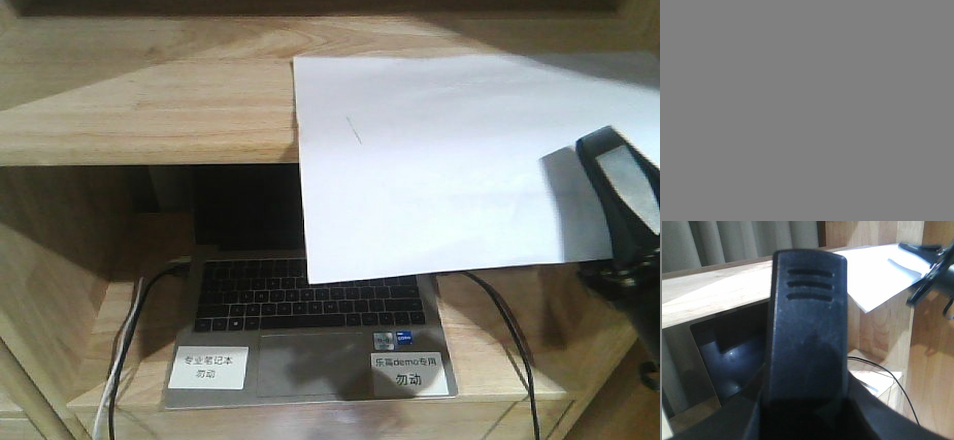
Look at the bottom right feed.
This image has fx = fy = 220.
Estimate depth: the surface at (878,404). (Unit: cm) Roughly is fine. roughly 8 cm
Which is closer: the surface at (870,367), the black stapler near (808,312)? the black stapler near (808,312)
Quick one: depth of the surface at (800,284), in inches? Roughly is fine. roughly 4 in
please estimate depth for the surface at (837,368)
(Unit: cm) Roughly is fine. roughly 9 cm
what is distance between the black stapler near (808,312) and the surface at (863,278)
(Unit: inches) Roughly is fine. roughly 12 in
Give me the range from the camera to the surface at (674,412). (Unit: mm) roughly 629 mm
